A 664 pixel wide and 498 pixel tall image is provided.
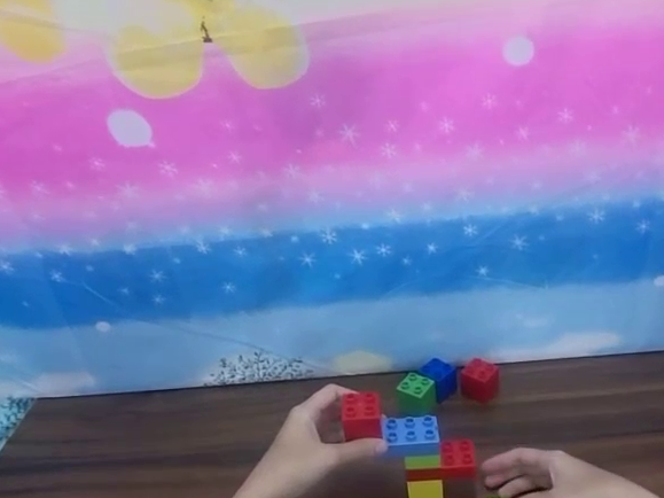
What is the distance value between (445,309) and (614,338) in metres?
0.213

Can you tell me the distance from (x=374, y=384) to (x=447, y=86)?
15.31 inches

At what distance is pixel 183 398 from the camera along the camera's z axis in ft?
2.288

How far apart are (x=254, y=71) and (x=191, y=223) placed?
181mm

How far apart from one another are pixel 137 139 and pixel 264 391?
0.354 m

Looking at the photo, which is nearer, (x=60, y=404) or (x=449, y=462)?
(x=449, y=462)

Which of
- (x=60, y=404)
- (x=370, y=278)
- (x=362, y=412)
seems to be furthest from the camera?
(x=60, y=404)

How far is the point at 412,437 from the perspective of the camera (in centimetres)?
48.2

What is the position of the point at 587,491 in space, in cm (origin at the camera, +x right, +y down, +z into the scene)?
(20.2, 21.3, 43.3)

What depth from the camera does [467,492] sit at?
0.530 metres

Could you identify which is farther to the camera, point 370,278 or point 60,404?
point 60,404

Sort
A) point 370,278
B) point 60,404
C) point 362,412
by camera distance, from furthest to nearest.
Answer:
point 60,404 > point 370,278 > point 362,412

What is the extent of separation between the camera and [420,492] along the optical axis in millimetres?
518

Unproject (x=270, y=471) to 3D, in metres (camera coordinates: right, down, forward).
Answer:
(-0.046, 0.184, 0.425)

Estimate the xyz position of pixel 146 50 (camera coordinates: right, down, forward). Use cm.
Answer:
(-15.7, -18.7, 50.8)

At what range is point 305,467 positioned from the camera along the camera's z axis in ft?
1.409

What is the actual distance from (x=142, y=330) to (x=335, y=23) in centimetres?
41.9

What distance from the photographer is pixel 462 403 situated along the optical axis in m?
0.639

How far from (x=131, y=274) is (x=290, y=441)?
288 millimetres

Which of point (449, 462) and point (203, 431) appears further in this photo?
point (203, 431)

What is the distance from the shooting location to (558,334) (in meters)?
0.663

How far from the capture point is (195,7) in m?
0.493

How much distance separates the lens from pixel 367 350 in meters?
0.675
